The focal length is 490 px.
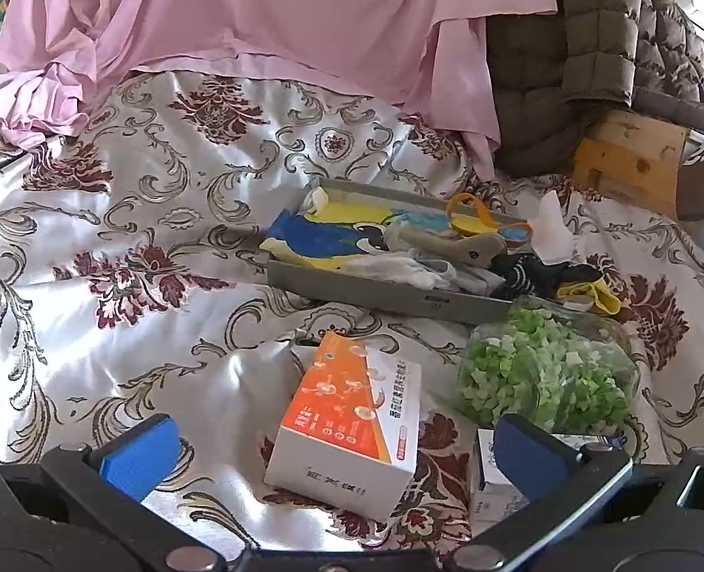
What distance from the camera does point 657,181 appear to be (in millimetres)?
662

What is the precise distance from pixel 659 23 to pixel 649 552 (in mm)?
1143

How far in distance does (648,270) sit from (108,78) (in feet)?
3.31

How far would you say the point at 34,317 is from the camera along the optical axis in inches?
10.40

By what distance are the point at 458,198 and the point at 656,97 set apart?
0.50m

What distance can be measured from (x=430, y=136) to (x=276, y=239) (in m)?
0.45

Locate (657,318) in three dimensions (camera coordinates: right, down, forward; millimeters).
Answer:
(341, 33, 468)

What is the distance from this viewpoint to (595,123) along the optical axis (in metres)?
0.82

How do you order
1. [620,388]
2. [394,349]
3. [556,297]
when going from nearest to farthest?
[620,388]
[394,349]
[556,297]

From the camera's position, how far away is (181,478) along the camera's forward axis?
0.24m

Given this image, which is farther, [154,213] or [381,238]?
[381,238]

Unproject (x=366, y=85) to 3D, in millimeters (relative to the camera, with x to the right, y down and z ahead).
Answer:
(36, -468, 1079)

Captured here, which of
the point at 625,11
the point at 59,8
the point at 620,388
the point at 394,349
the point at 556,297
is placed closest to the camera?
the point at 620,388

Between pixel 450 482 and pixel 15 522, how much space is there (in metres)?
0.28

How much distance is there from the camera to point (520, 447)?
0.12m

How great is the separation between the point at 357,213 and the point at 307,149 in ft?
0.48

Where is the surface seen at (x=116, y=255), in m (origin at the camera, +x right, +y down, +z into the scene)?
(-0.230, -0.031, 0.440)

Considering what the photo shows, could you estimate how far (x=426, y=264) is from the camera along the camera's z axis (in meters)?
0.47

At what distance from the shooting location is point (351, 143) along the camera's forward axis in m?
0.75

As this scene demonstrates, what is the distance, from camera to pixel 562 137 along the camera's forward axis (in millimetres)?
845

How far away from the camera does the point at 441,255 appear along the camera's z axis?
474 mm

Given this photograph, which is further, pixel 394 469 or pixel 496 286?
pixel 496 286

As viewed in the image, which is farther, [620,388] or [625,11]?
[625,11]
